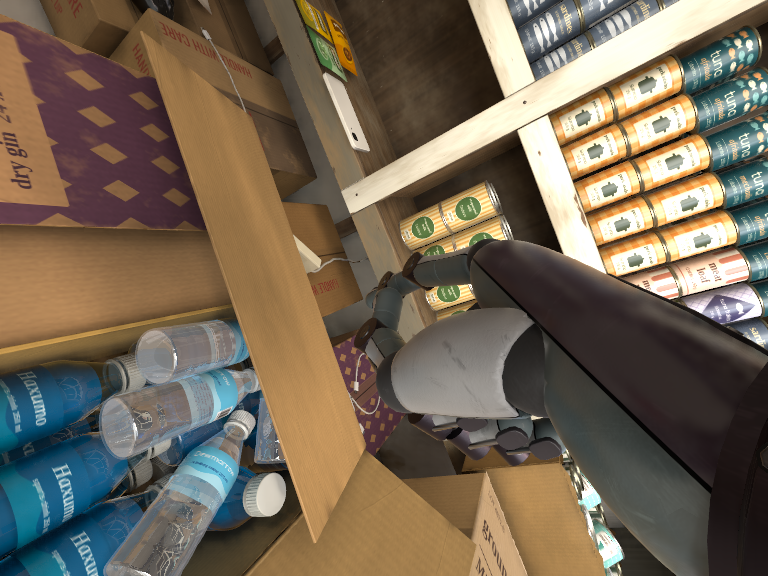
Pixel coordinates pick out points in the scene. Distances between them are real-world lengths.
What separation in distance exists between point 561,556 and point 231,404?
2.031ft

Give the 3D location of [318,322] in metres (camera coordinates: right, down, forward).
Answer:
(-0.091, 0.048, 0.478)

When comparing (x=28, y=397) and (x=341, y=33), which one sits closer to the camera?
(x=28, y=397)

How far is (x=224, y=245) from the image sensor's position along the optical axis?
0.33m

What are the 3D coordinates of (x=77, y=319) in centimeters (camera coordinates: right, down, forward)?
(-24.5, 2.5, 27.5)

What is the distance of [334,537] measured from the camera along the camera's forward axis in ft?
1.19

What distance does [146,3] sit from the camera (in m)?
0.71

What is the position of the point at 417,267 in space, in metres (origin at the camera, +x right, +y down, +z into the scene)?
(0.017, -0.010, 0.174)

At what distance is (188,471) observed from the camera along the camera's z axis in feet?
1.08

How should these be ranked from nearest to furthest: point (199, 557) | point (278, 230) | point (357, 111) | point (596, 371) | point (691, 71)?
point (596, 371)
point (199, 557)
point (278, 230)
point (691, 71)
point (357, 111)

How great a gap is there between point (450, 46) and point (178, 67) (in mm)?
680

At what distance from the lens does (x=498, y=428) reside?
4.71 inches

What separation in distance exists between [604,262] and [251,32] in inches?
42.53

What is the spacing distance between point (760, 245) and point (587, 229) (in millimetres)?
252

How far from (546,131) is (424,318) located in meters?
0.40

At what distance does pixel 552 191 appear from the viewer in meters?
0.57

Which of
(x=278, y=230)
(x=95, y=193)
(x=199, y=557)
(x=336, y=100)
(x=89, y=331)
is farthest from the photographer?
(x=336, y=100)

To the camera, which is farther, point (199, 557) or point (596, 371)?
point (199, 557)

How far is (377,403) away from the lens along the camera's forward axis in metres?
0.82

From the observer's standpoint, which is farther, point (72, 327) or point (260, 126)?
point (260, 126)

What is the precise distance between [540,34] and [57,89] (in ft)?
2.10

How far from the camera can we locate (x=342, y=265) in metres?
0.95

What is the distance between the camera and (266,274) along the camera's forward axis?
1.278ft
